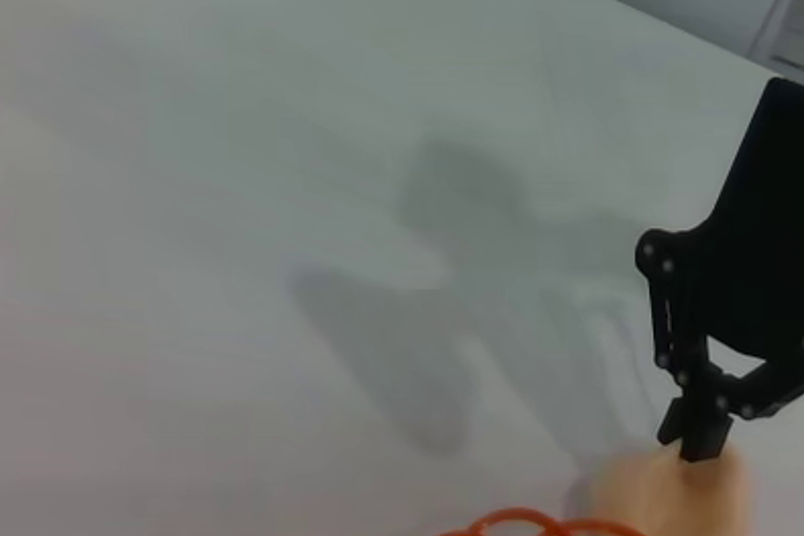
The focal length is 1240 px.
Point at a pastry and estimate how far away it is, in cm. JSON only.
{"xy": [672, 500], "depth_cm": 46.1}
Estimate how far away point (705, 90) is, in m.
0.824
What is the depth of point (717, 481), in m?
0.464
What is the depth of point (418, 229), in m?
0.592
